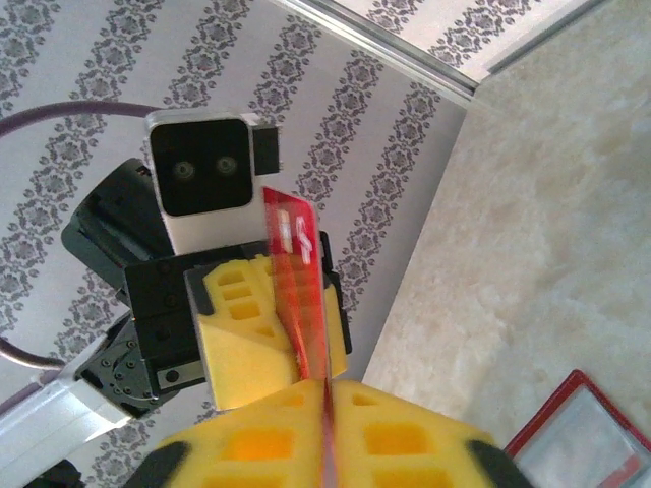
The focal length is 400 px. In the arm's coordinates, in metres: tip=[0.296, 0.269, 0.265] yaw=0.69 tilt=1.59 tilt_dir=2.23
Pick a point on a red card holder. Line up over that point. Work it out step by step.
Red card holder: at (589, 442)
Going straight down, the gripper lands: right of the image
Gap right in the image ≈ -0.073 m
Gap up in the image ≈ 0.136 m
Image right, in the arm's axes = (cos(yaw), sin(yaw)) = (cos(0.69), sin(0.69)) = (0.771, 0.637)
Image up, in the arm's axes = (-sin(yaw), cos(yaw)) = (-0.637, 0.771)
Move = gap right × image right + gap up × image up = -0.073 × (0.771, 0.637) + 0.136 × (-0.637, 0.771) = (-0.143, 0.058) m
New position = tip + move = (0.296, 0.269) + (-0.143, 0.058) = (0.153, 0.327) m
Distance to move = √((-0.143)² + 0.058²) = 0.154 m
Lined up before moving (within 0.02 m)? 0.154 ≥ 0.02, so no
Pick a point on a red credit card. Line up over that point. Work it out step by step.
Red credit card: at (302, 290)
Going straight down, the gripper lands: right of the image
Gap right in the image ≈ 0.015 m, after correcting for the viewing angle (in raw pixels, the point is left of the landing spot)
Gap up in the image ≈ 0.018 m
Image right, in the arm's axes = (cos(yaw), sin(yaw)) = (cos(0.69), sin(0.69)) = (0.771, 0.637)
Image up, in the arm's axes = (-sin(yaw), cos(yaw)) = (-0.637, 0.771)
Move = gap right × image right + gap up × image up = 0.015 × (0.771, 0.637) + 0.018 × (-0.637, 0.771) = (0.000, 0.023) m
New position = tip + move = (0.296, 0.269) + (0.000, 0.023) = (0.296, 0.292) m
Distance to move = √(0.000² + 0.023²) = 0.023 m
Lined up before moving (within 0.02 m)? 0.023 ≥ 0.02, so no
